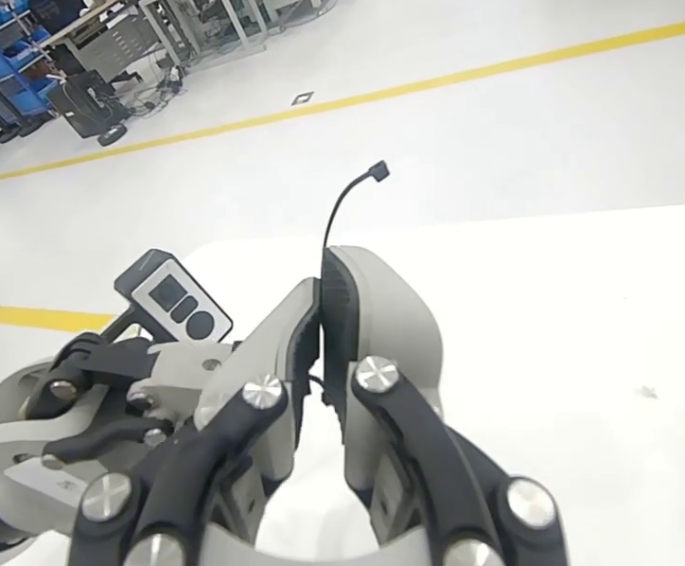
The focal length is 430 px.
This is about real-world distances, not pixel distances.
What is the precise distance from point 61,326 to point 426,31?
254.1 centimetres

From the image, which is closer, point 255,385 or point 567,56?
point 255,385

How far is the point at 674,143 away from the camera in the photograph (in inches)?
52.76

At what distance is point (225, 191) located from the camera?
2.121 meters

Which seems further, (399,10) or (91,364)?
(399,10)

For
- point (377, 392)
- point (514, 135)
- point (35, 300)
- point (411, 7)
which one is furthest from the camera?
point (411, 7)

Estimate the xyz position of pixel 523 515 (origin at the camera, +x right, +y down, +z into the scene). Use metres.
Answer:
(0.029, 0.037, 0.070)

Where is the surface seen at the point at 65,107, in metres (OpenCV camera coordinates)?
(-2.346, -1.483, 3.376)

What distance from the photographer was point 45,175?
3300mm

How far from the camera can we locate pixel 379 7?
303.0cm

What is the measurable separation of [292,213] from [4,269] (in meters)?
1.968

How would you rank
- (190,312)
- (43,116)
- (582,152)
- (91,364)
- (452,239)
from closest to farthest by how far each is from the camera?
(91,364) < (190,312) < (452,239) < (582,152) < (43,116)

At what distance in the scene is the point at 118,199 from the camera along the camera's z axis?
8.281 feet

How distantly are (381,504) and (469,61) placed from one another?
2394mm

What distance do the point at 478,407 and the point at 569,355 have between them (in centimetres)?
7.9

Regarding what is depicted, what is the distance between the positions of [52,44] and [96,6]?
0.483m

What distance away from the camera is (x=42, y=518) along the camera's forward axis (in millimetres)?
158

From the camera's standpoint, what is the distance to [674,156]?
1.304 m

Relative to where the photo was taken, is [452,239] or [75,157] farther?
[75,157]

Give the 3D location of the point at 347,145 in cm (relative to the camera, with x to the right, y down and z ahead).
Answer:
(1.6, -65.9, 200.3)

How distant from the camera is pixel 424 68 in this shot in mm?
2215

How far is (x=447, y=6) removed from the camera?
2625 millimetres

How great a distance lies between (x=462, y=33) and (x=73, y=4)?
3773 mm
